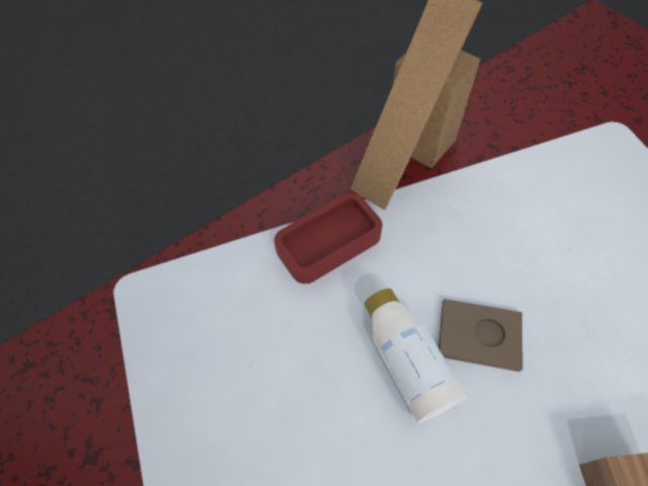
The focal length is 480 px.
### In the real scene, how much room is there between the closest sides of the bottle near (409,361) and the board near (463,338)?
8mm

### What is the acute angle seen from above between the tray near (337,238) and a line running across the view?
33 degrees

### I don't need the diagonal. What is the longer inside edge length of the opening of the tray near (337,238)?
91mm

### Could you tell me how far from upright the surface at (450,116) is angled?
1 degree

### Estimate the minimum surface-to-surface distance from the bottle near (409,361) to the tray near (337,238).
55mm

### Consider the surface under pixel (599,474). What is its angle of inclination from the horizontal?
90 degrees

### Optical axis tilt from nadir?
31 degrees

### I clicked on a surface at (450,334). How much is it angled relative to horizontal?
0 degrees

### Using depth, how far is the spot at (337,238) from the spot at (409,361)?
157mm

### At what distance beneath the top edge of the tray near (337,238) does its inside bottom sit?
13mm

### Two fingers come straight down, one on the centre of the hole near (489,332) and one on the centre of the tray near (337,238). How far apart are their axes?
181mm

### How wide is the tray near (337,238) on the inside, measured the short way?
45mm

